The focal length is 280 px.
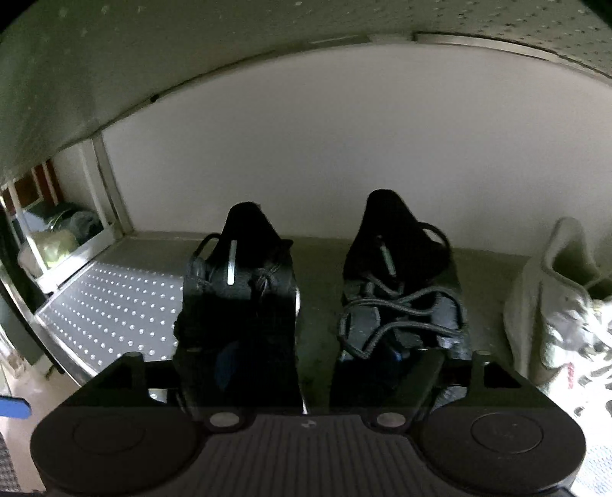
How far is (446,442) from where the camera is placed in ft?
0.14

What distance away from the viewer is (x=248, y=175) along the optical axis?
1.562 ft

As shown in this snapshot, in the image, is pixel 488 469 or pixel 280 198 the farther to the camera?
pixel 280 198

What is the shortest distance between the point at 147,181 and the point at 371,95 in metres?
0.52

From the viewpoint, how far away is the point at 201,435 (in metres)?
0.05

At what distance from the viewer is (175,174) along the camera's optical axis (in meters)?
0.53

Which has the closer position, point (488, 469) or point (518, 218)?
point (488, 469)

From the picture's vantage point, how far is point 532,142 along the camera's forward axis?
10.54 inches

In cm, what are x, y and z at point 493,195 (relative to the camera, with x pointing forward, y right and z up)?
(34.3, 27.2, 10.3)

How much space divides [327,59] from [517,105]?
10.52 inches

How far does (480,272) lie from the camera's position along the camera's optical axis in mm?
389

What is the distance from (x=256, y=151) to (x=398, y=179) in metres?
0.23

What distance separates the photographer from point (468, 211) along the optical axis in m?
0.38

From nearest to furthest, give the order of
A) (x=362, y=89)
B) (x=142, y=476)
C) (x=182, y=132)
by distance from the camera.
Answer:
(x=142, y=476) → (x=362, y=89) → (x=182, y=132)

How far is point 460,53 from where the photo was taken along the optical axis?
0.25m

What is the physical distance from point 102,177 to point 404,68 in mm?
777

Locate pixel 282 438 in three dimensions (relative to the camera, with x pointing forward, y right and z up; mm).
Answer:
(50, -5, -35)

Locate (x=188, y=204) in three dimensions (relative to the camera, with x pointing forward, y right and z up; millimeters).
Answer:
(562, -259, 132)

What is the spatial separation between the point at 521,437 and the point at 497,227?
0.42m

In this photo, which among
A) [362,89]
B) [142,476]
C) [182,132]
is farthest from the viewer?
[182,132]

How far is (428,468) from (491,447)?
0.050ft

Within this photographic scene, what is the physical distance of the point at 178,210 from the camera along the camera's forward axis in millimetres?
580

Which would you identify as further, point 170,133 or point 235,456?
point 170,133
